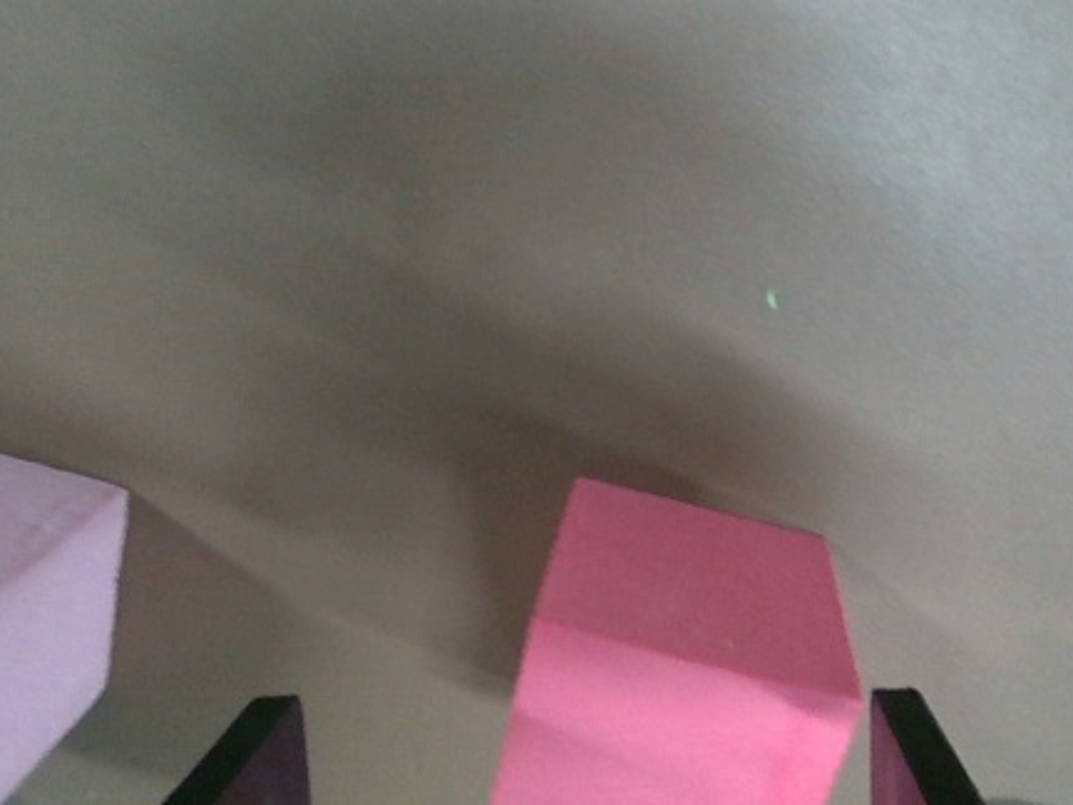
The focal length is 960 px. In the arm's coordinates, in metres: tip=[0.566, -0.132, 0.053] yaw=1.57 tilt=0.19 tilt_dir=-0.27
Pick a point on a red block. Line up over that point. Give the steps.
Red block: at (676, 736)
Spot straight below the gripper: (591, 696)
Offset right in the image ≈ 0.015 m
Offset up in the image ≈ -0.008 m
Image right, in the arm's axes = (cos(yaw), sin(yaw)) = (cos(1.57), sin(1.57)) = (0.001, 1.000)
Image up, in the arm's axes = (-sin(yaw), cos(yaw)) = (-1.000, 0.001)
Move = offset right * image right + offset up * image up = 0.015 * (0.001, 1.000) + (-0.008) * (-1.000, 0.001) = (0.008, 0.015) m
New position = tip + move = (0.566, -0.132) + (0.008, 0.015) = (0.574, -0.117) m
Distance to move = sqrt(0.008^2 + 0.015^2) = 0.017 m
Already lined up (within 0.02 m)? 0.017 < 0.02, so yes
